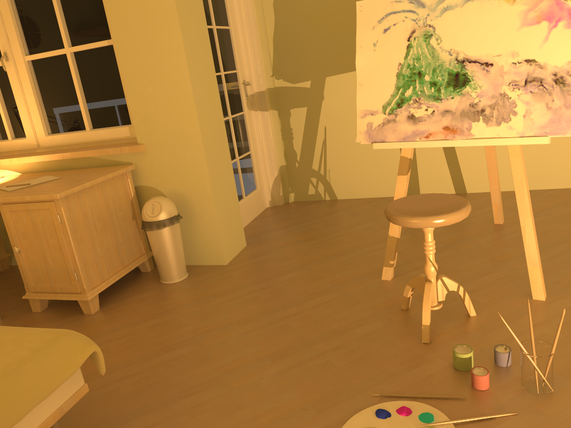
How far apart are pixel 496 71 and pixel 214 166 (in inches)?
67.1

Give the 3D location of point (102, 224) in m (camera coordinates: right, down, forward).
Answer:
(-1.09, 0.06, 2.94)

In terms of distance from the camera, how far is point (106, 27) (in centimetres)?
313

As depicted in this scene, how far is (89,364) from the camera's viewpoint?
90.4 inches

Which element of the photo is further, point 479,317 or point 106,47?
point 106,47

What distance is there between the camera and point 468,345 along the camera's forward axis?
6.17 ft

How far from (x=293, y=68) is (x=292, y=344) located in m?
2.60

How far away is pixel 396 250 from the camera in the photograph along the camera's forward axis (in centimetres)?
266

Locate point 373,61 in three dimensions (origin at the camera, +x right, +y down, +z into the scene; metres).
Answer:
(0.44, -0.77, 2.50)

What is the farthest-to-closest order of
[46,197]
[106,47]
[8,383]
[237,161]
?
[237,161] > [106,47] > [46,197] > [8,383]

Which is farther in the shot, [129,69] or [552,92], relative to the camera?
[129,69]

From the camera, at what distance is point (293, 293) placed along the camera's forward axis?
2.69m

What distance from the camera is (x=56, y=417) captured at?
164 cm

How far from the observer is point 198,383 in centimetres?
203

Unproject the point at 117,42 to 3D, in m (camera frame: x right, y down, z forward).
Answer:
(-1.01, -1.03, 2.97)

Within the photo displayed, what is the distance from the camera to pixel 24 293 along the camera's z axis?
3.26 m

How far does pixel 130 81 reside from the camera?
3.02m

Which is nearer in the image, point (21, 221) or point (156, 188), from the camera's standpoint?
point (21, 221)

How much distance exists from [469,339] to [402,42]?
1.42 meters

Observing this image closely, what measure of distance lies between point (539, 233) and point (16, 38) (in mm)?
3615

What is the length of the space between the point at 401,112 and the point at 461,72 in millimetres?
331

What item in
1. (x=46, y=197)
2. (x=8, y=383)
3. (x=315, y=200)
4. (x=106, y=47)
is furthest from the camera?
(x=315, y=200)

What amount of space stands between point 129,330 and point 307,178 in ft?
7.41
